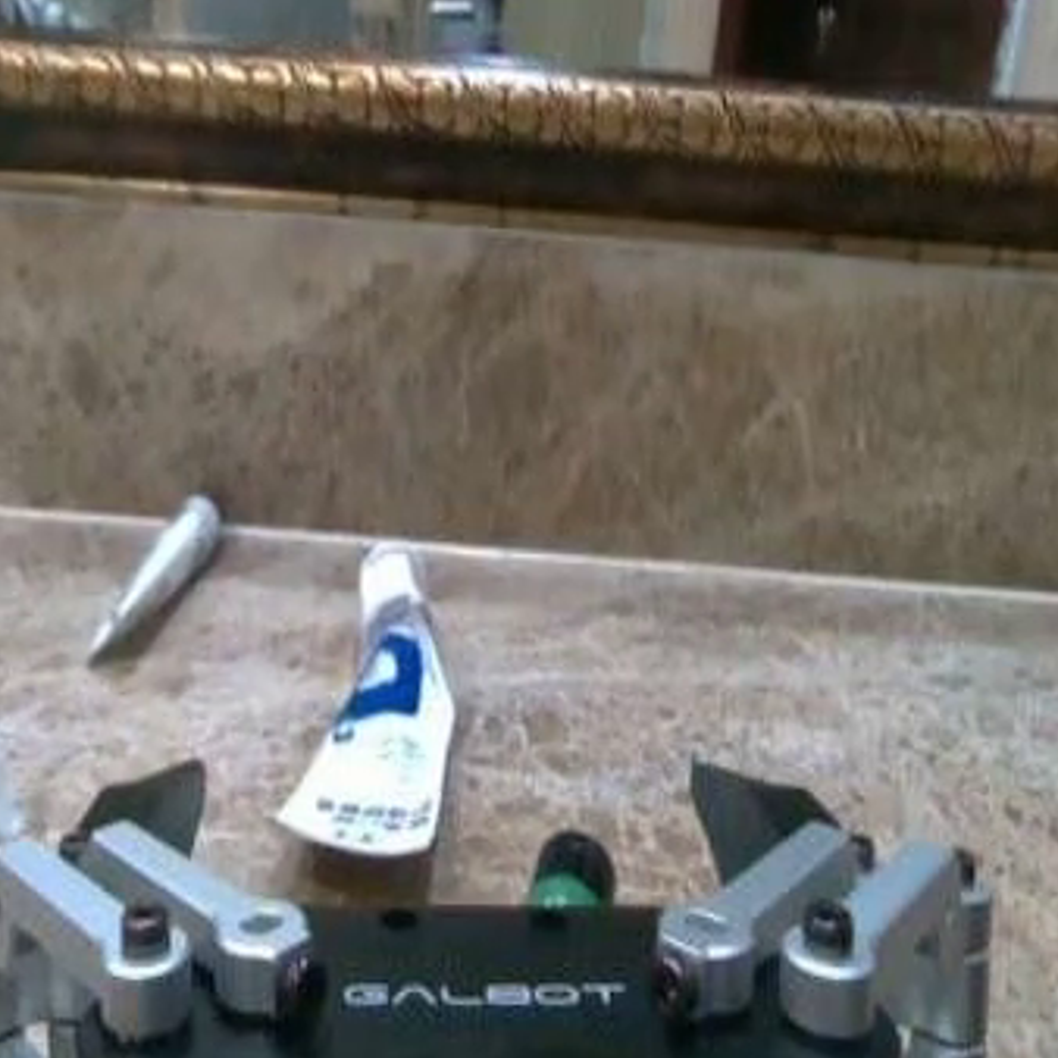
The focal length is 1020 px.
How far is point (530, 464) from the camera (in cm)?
50.8
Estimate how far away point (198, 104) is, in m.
0.467
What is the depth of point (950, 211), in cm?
47.0
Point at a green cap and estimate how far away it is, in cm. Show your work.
Location: (564, 868)
Opposite edges: (536, 868), (615, 868)
Size in pixels = 615 − 536 = 79 px
Real size ≈ 2.2 cm
Distance = focal length × real size / size in pixels = 1020 × 2.2 / 79 = 28.4 cm
